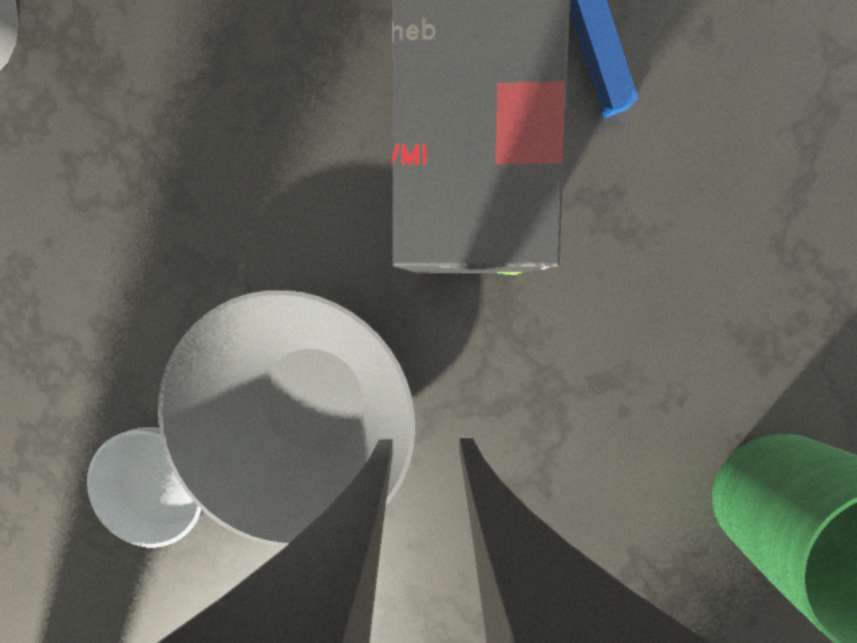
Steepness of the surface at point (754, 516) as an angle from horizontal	88 degrees
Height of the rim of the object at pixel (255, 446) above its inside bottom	0.032 metres
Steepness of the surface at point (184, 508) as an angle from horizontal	0 degrees
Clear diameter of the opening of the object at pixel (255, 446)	0.106 metres
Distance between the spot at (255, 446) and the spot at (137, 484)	0.076 metres
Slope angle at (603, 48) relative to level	1 degree
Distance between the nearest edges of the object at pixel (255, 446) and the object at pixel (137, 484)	0.020 metres
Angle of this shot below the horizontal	83 degrees
